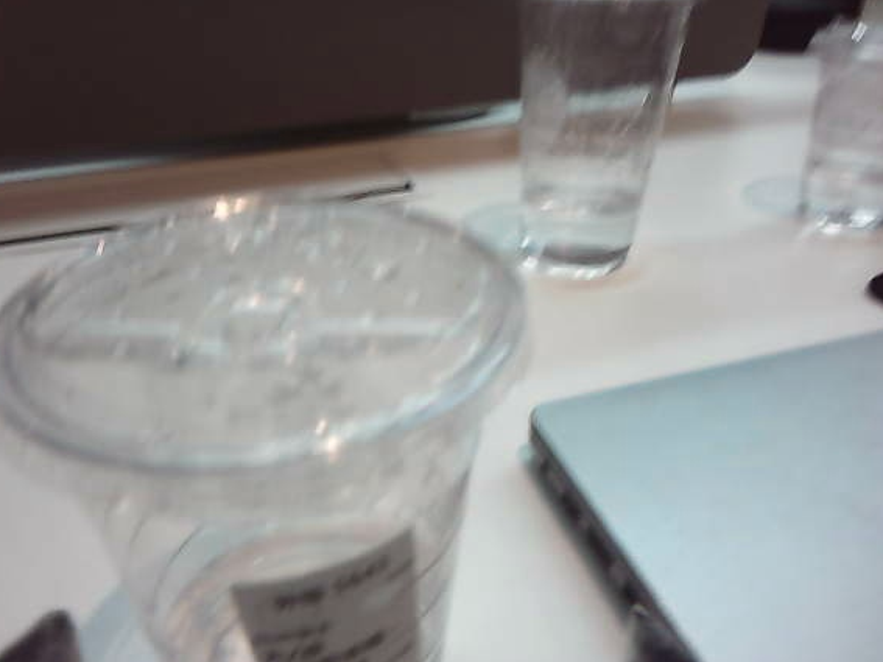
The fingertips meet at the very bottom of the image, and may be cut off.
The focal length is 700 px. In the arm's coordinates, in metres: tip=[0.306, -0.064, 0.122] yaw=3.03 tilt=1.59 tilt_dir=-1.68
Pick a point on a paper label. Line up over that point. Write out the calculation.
Paper label: pixel (332, 631)
Spot straight below the gripper: below the image
Error right in the image: about -0.008 m
Error up in the image: about 0.022 m
Image right, in the arm's axes = (cos(yaw), sin(yaw)) = (cos(3.03), sin(3.03)) = (-0.994, 0.111)
Image up, in the arm's axes = (-sin(yaw), cos(yaw)) = (-0.111, -0.994)
Move = error right * image right + error up * image up = -0.008 * (-0.994, 0.111) + 0.022 * (-0.111, -0.994) = (0.006, -0.023) m
Target = tip + move = (0.306, -0.064) + (0.006, -0.023) = (0.312, -0.087) m
Distance to move = sqrt(0.006^2 + (-0.023)^2) = 0.024 m
Lined up already (within 0.02 m)? 0.024 >= 0.02, so no
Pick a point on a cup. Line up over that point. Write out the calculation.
Cup: pixel (601, 42)
Spot straight below the gripper: below the image
Error right in the image: about 0.096 m
Error up in the image: about 0.307 m
Image right, in the arm's axes = (cos(yaw), sin(yaw)) = (cos(3.03), sin(3.03)) = (-0.994, 0.111)
Image up, in the arm's axes = (-sin(yaw), cos(yaw)) = (-0.111, -0.994)
Move = error right * image right + error up * image up = 0.096 * (-0.994, 0.111) + 0.307 * (-0.111, -0.994) = (-0.130, -0.295) m
Target = tip + move = (0.306, -0.064) + (-0.130, -0.295) = (0.176, -0.359) m
Distance to move = sqrt((-0.130)^2 + (-0.295)^2) = 0.322 m
Lined up already (within 0.02 m)? 0.322 >= 0.02, so no
